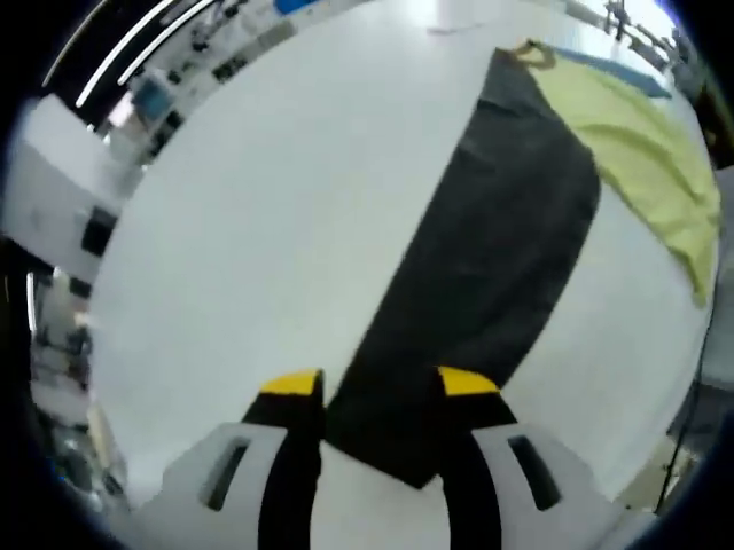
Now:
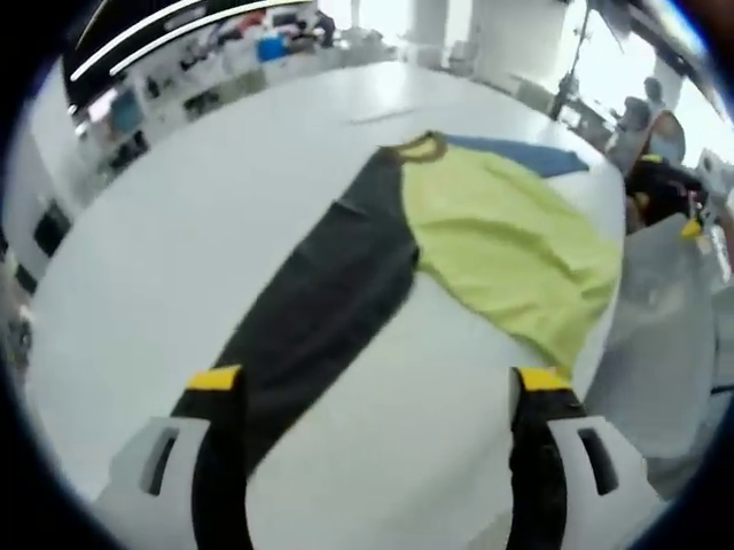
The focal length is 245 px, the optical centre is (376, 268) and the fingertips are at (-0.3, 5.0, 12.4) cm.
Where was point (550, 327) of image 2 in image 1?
[697, 248]
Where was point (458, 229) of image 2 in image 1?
[611, 137]
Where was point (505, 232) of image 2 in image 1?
[644, 145]
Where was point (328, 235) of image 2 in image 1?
[490, 131]
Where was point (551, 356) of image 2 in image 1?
[698, 278]
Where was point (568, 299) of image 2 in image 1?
[701, 222]
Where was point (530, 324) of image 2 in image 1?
[686, 243]
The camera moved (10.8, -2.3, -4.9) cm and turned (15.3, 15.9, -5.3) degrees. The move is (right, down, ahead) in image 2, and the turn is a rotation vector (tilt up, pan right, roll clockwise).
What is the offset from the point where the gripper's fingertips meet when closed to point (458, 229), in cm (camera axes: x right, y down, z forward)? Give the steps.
In image 1: (611, 137)
Lens distortion: too large to triangulate
Depth by eye ~ 27.6 cm
Right of the camera ~ 9.6 cm
Down from the camera ~ -4.6 cm
Offset = (right, down, depth) - fingertips = (9.6, -4.6, 27.6) - (-0.3, 5.0, 12.4) = (9.9, -9.6, 15.2) cm
Between the fingers? no
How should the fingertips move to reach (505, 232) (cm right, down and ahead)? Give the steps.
In image 1: (644, 145)
Lens distortion: too large to triangulate
Depth by eye ~ 27.0 cm
Right of the camera ~ 15.8 cm
Down from the camera ~ -4.5 cm
Offset = (right, down, depth) - fingertips = (15.8, -4.5, 27.0) - (-0.3, 5.0, 12.4) = (16.1, -9.5, 14.6) cm
Between the fingers? no
